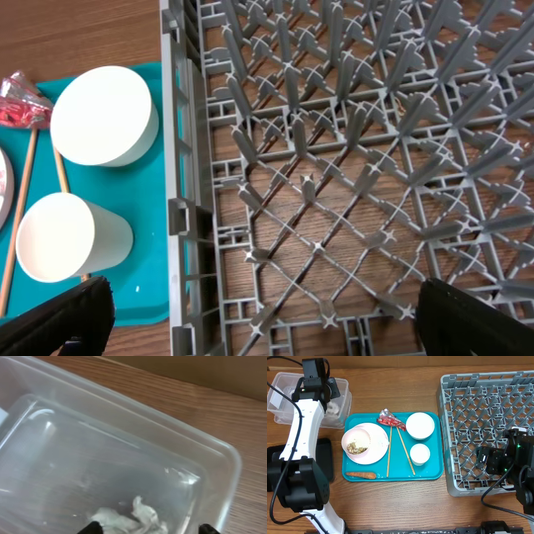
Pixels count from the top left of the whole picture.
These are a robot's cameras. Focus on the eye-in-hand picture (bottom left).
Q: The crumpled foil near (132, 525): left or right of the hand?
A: left
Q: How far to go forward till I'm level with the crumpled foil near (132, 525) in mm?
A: about 129 millimetres
